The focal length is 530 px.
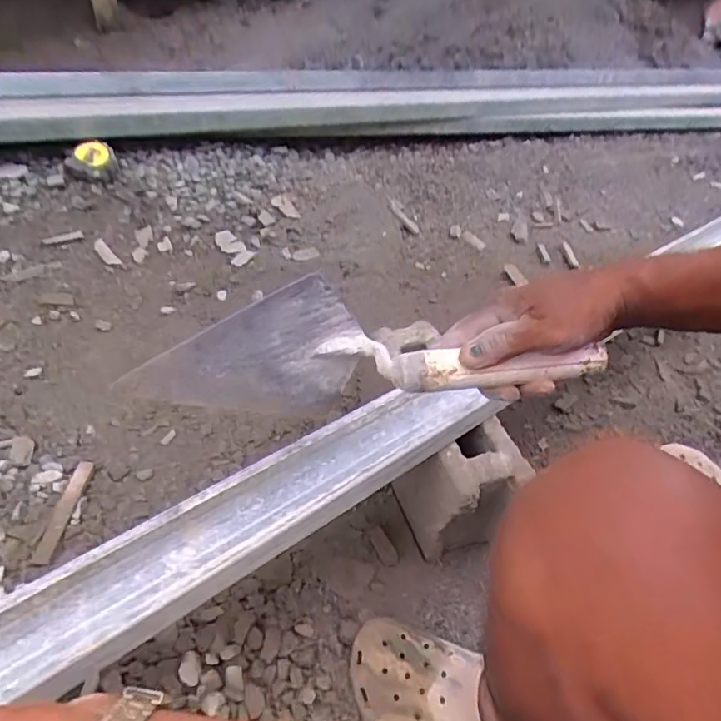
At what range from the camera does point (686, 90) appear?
80.03 inches

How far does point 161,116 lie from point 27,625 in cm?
105.2

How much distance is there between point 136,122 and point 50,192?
0.24m

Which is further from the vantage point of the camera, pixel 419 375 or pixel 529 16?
pixel 529 16

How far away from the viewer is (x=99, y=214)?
105.0cm

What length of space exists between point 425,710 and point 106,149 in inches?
44.26

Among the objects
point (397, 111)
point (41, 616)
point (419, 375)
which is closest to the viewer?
point (419, 375)

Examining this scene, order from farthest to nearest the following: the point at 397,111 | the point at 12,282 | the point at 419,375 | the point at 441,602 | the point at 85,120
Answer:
the point at 397,111 → the point at 85,120 → the point at 12,282 → the point at 441,602 → the point at 419,375

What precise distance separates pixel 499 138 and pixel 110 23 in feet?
4.82

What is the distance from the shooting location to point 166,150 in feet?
3.84

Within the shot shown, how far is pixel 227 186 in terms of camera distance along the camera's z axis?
3.859 feet

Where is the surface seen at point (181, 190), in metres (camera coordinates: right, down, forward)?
(-0.386, -0.368, 1.155)

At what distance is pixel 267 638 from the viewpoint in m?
0.64

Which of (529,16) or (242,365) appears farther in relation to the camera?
(529,16)

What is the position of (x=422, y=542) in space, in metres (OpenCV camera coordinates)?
(0.085, 0.249, 0.731)

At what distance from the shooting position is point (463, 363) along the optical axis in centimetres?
40.0

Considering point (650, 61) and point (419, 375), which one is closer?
point (419, 375)

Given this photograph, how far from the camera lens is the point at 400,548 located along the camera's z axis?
2.394 feet

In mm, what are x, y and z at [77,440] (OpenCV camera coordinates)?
(-417, 117, 786)

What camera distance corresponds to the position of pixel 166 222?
1.10 m

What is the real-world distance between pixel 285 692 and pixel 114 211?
90.4 centimetres

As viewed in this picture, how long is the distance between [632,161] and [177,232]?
135.9 cm

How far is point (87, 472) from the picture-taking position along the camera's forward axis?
747mm
